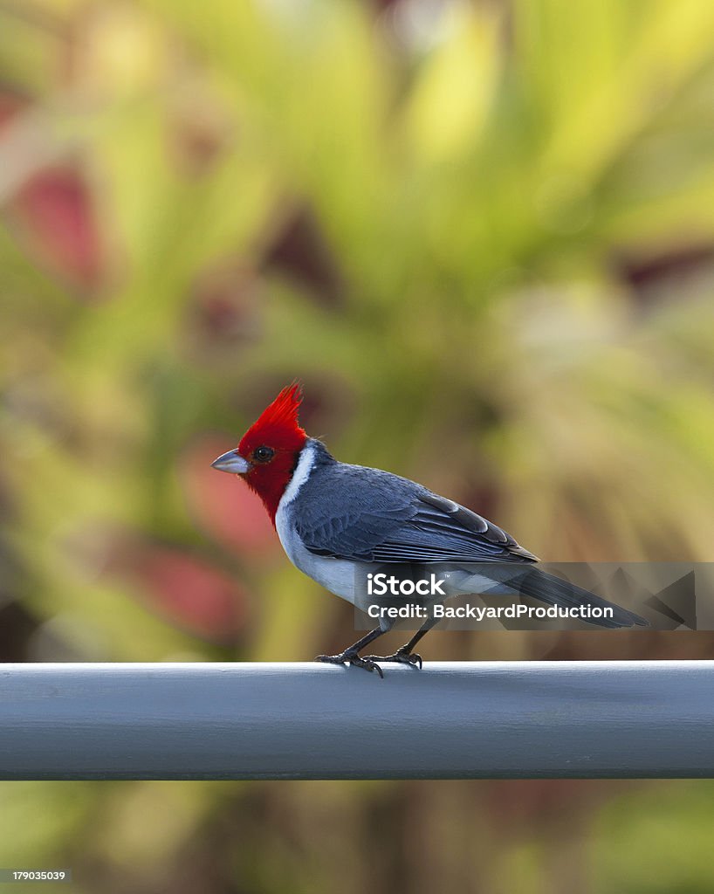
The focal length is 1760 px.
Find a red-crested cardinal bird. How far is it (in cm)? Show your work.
Position in the image: (376, 526)
Edges: (223, 455), (644, 623)
Size in the image = sqrt((644 - 223)^2 + (623 - 455)^2) = 453 px
Actual size: about 17.5 cm
Depth = focal length * actual size / size in the image = 1760 * 17.5 / 453 = 68.0 cm
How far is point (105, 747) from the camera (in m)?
0.591
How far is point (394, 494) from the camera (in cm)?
67.6
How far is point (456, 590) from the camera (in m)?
0.629
